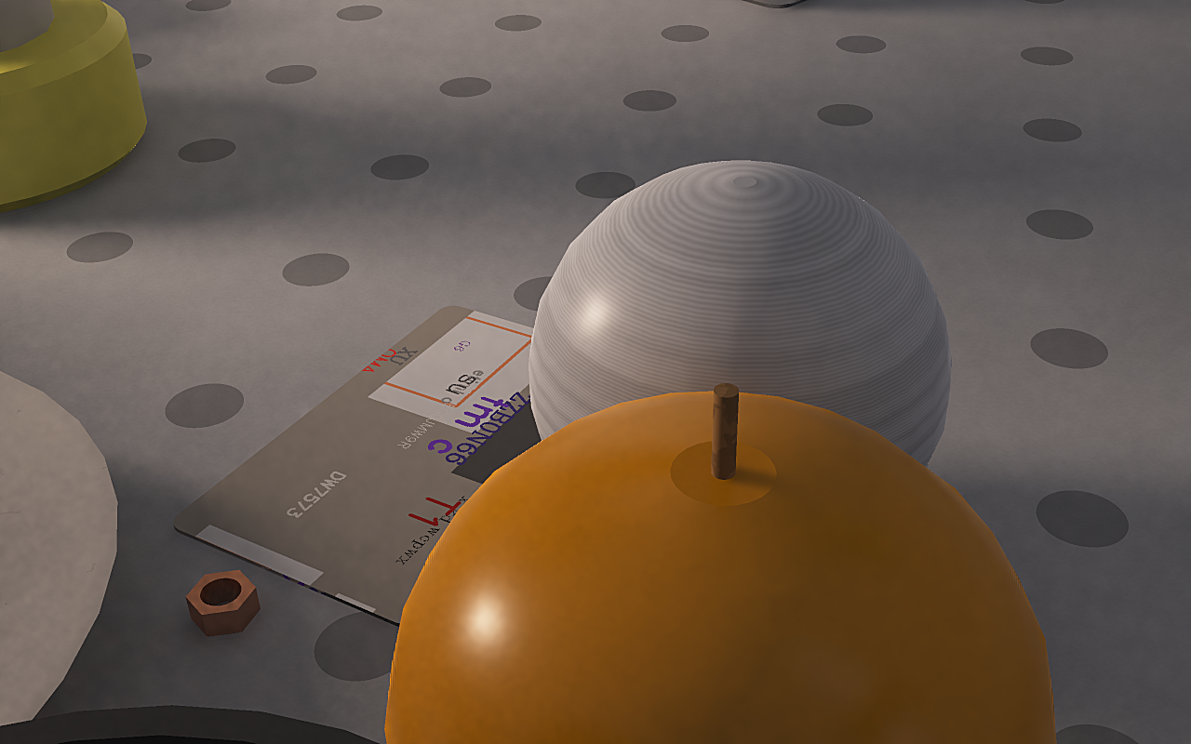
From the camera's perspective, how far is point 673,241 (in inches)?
7.73

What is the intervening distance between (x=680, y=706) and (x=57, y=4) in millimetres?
320

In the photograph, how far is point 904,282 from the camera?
20.1 centimetres

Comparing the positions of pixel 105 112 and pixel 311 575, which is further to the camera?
pixel 105 112

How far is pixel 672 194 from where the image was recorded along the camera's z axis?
0.20m

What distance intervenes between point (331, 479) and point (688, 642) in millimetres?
138

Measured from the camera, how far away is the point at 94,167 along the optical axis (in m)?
0.36

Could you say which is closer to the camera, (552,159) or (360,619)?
(360,619)

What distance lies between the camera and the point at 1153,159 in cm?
35.9

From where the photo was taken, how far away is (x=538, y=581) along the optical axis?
13.6 cm

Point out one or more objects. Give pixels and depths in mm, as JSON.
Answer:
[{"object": "card", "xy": [380, 464], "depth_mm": 257}]

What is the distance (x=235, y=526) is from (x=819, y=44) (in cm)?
26.6

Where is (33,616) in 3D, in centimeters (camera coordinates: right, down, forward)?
(-8.3, 3.6, 20.6)

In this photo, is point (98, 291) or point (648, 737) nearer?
point (648, 737)

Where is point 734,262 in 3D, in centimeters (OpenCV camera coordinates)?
(1.9, -1.5, 19.2)

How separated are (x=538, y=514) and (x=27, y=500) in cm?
12.5

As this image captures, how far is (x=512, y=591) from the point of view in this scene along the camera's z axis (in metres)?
0.14

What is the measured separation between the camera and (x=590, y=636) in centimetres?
13.0
